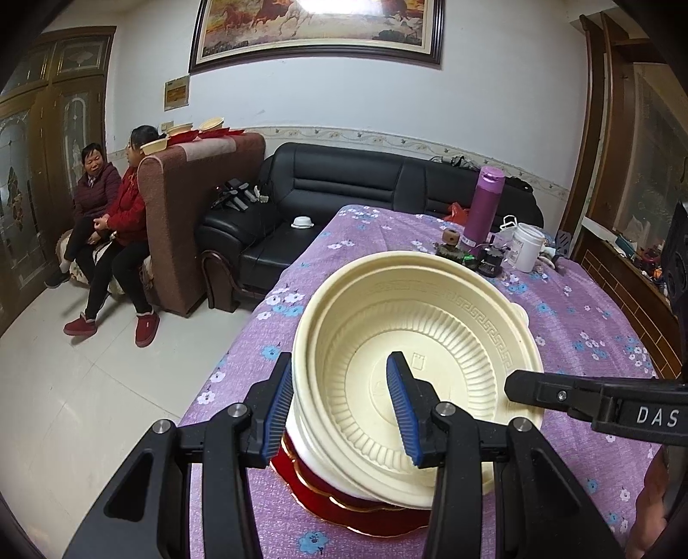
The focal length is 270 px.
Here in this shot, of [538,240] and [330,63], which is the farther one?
[330,63]

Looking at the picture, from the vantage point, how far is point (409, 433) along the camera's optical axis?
0.078 metres

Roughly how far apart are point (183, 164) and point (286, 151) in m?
0.737

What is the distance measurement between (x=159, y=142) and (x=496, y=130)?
1.988 m

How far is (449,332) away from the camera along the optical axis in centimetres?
17.4

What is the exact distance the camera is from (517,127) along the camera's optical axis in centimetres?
127.6

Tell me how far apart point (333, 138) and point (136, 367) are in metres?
1.837

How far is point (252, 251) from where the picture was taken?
122.7 cm

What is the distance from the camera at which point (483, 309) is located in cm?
16.2

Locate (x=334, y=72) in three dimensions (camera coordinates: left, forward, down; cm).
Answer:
(5.5, 132.3, -144.8)

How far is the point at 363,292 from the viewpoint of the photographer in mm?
160

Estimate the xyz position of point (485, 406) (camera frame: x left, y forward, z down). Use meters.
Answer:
(-0.090, 0.137, 0.074)

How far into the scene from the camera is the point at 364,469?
88 mm

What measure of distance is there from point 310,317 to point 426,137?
1800mm

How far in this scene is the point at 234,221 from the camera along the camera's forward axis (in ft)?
3.970

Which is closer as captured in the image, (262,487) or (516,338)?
(516,338)

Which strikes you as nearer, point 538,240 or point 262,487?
point 262,487
